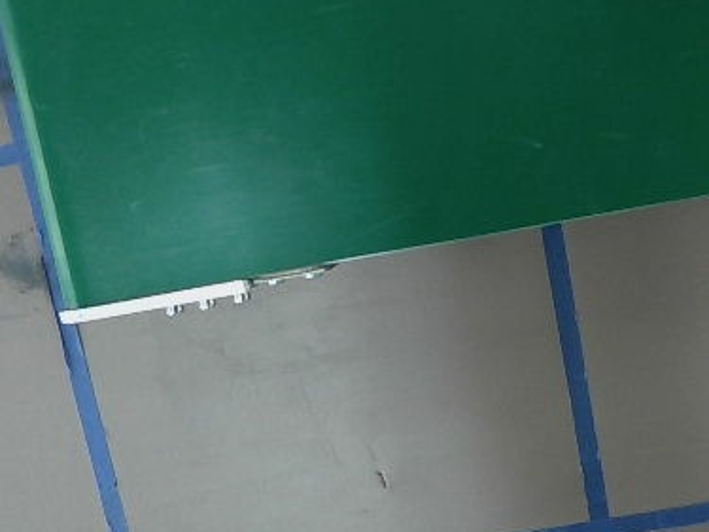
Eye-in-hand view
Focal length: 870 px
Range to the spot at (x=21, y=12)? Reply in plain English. Close to 349 millimetres.
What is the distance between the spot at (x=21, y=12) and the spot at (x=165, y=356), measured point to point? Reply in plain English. About 173 millimetres.
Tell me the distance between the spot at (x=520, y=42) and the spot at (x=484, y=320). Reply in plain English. I'd say 141 millimetres.
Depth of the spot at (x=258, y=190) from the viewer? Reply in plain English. Estimated at 351 millimetres.
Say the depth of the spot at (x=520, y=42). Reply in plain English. It's 337 millimetres away.
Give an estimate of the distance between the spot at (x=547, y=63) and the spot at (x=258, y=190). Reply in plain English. My estimate is 123 millimetres.
